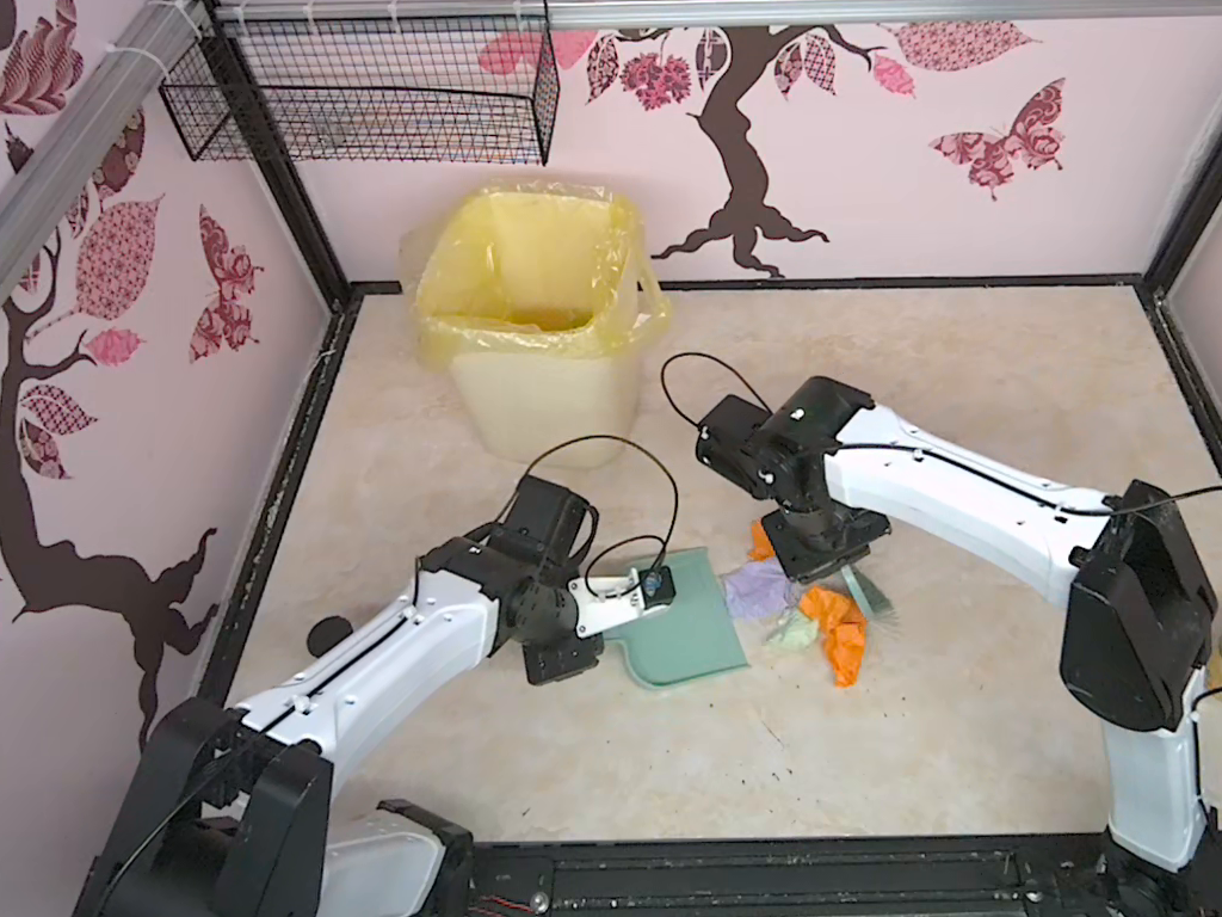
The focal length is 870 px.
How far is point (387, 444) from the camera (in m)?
1.07
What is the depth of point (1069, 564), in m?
0.50
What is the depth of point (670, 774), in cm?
83.3
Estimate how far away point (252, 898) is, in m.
0.41
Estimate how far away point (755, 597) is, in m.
0.92
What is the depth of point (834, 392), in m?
0.64
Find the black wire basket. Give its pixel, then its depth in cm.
(343, 68), 95.7 cm
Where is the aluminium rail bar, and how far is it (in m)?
(154, 61), 0.812 m
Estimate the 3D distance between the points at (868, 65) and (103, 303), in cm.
83.8
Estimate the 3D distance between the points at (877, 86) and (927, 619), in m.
0.62
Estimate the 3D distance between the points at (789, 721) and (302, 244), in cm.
86.3
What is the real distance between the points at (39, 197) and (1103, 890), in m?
1.05
